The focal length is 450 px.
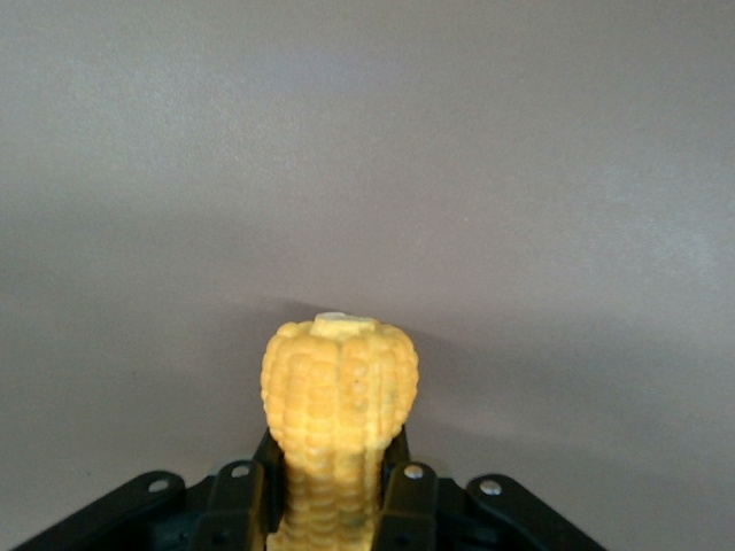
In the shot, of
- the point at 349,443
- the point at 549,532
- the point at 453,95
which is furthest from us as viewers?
the point at 453,95

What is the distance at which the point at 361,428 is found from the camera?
12.2 centimetres

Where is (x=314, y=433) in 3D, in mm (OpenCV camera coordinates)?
(-15, 43, 122)

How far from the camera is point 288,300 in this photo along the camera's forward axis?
0.562 feet

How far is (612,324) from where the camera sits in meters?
0.170

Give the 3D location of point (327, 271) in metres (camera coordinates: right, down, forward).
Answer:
(-0.016, -0.002, 0.170)

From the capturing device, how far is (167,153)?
0.166 meters

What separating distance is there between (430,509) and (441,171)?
0.370 ft

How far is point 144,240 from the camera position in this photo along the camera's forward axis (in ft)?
0.557

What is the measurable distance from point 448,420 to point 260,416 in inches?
2.95

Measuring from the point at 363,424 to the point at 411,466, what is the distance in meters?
0.017

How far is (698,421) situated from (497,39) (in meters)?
0.166

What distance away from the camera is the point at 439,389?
17.4 cm

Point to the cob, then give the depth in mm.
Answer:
[341, 402], 122 mm

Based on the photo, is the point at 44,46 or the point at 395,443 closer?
the point at 395,443

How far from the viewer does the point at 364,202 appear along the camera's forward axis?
16.7cm

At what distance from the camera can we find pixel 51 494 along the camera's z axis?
0.183 m

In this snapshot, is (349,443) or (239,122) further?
(239,122)
